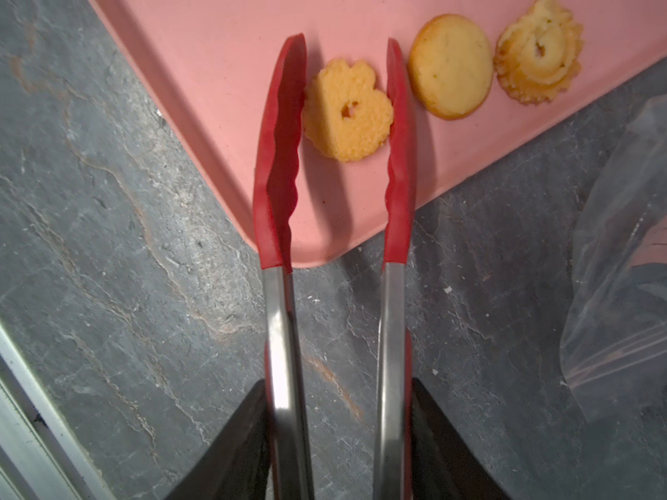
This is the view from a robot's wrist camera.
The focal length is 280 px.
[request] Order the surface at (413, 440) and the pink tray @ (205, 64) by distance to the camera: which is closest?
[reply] The surface at (413, 440)
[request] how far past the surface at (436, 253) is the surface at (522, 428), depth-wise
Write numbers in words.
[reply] Four centimetres
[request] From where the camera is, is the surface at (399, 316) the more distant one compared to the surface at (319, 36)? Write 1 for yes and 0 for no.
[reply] 0
